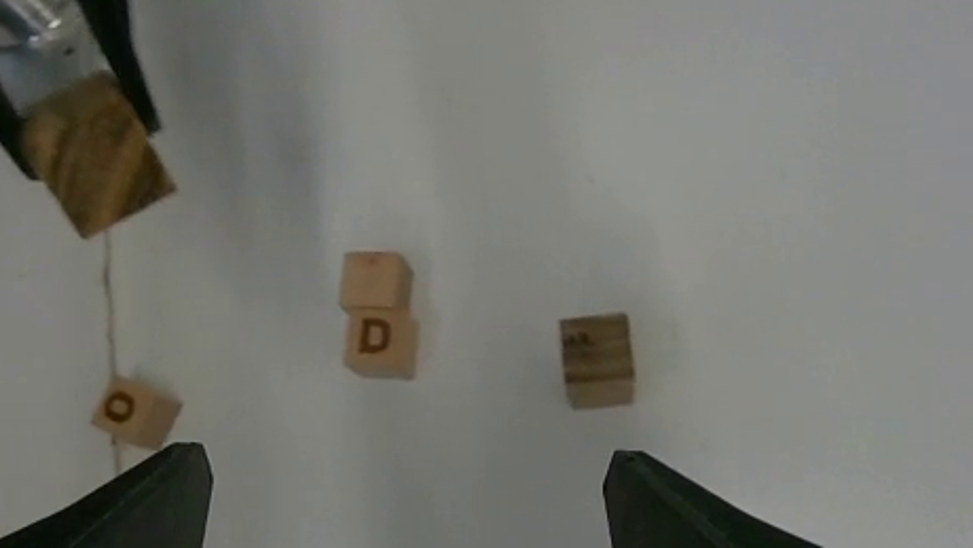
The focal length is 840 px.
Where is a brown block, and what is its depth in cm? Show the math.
Position in the image: (87, 147)
Edges: (58, 94), (126, 216)
Apparent span = √((126 - 58)² + (216 - 94)²) = 140 px
Physical span ≈ 3.7 cm
Depth = focal length · physical span / apparent span = 840 · 3.7 / 140 = 22.2 cm
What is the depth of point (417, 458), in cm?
42.2
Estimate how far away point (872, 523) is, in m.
0.364
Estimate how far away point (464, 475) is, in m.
0.414
